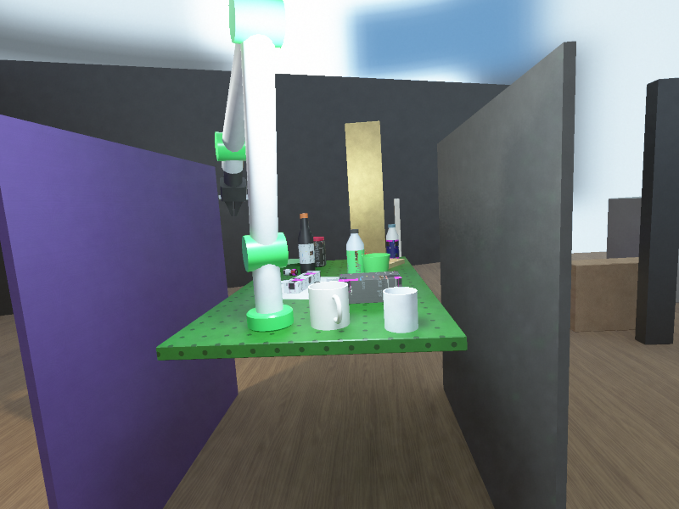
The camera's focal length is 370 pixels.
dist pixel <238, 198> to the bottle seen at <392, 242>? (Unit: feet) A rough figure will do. 2 ft
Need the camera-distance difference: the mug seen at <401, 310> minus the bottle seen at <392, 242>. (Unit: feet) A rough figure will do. -3 ft
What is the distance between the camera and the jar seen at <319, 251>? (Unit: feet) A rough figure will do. 5 ft
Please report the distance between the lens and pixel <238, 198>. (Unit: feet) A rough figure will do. 4 ft
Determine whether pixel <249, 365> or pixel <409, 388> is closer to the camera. pixel <409, 388>
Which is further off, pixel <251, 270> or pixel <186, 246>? pixel <186, 246>
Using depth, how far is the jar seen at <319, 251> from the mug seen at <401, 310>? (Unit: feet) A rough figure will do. 3 ft
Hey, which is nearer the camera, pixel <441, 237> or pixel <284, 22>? pixel <284, 22>
